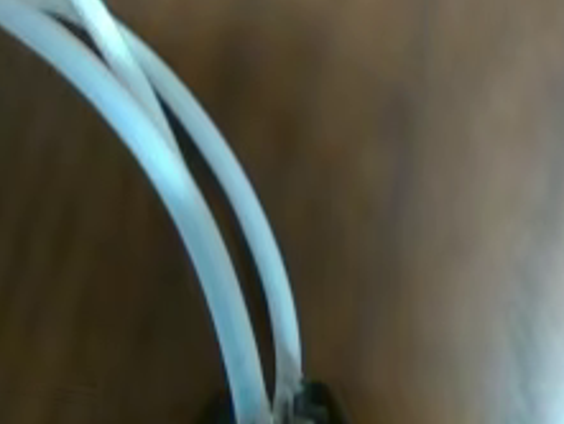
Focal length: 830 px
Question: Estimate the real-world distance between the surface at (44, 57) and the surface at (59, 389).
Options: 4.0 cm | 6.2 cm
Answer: 4.0 cm

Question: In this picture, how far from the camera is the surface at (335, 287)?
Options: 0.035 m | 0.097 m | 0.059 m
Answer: 0.097 m

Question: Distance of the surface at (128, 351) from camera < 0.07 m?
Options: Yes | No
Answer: No

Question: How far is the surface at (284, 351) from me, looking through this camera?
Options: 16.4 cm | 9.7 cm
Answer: 9.7 cm

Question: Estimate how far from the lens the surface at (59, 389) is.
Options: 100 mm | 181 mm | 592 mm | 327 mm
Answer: 100 mm

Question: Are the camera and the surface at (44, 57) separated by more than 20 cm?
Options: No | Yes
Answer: No

